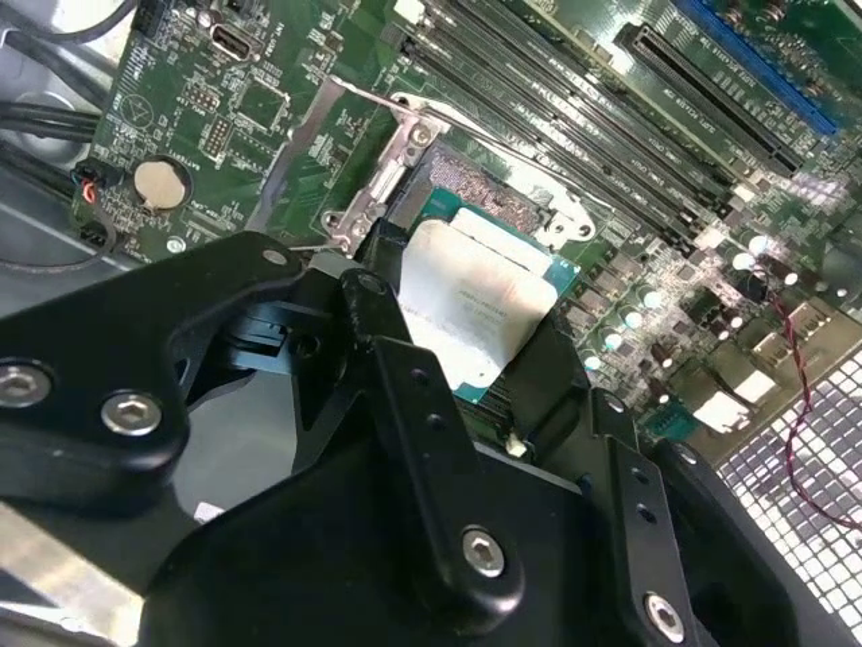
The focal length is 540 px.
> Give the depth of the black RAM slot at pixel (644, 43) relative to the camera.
About 19.4cm.
